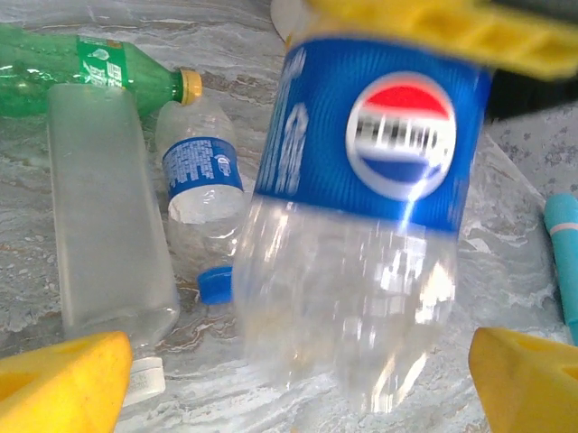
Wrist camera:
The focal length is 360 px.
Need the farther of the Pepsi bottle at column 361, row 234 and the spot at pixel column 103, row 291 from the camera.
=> the spot at pixel column 103, row 291
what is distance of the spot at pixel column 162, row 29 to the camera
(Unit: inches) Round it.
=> 15 in
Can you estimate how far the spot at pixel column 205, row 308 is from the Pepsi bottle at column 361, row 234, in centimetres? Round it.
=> 19 cm
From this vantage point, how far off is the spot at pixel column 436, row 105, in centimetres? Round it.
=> 9 cm
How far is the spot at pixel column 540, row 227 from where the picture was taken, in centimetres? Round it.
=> 50 cm
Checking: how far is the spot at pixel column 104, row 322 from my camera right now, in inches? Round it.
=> 7 in
